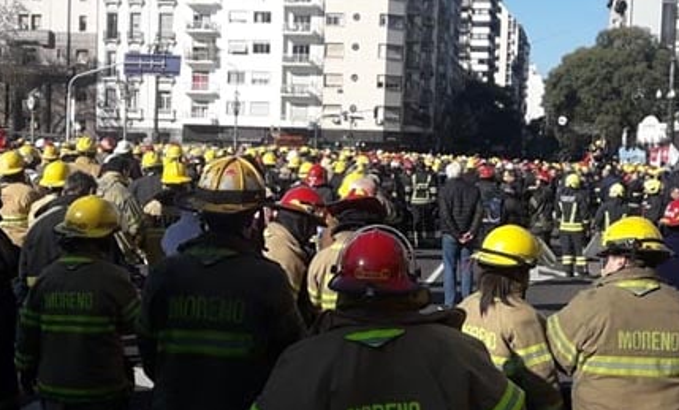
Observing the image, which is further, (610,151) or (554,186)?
(610,151)

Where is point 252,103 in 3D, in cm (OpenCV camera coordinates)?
(-568, -661, 7701)

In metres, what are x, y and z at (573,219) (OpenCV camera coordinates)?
(3.73, 0.23, 18.82)

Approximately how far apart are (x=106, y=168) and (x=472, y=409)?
34.5 ft

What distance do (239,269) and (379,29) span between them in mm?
73634

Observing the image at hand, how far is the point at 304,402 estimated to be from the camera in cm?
327

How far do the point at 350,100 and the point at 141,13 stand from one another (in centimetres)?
1538

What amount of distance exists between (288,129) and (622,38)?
73.8 feet

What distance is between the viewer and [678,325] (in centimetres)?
510

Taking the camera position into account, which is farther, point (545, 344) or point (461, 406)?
point (545, 344)

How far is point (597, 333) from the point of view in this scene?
5117 millimetres

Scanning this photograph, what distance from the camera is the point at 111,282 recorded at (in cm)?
601

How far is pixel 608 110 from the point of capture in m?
74.1

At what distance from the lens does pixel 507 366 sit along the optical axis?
5241mm

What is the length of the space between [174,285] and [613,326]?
6.18ft

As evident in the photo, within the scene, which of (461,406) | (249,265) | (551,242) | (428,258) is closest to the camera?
(461,406)

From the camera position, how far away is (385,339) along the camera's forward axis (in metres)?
3.29

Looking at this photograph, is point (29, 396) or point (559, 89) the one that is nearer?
point (29, 396)

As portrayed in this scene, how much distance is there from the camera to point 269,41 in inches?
3025

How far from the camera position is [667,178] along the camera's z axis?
2313cm

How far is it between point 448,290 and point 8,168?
5892mm

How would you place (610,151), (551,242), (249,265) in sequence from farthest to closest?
(610,151) → (551,242) → (249,265)

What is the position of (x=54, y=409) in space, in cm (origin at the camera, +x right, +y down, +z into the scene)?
(-144, 103, 597)
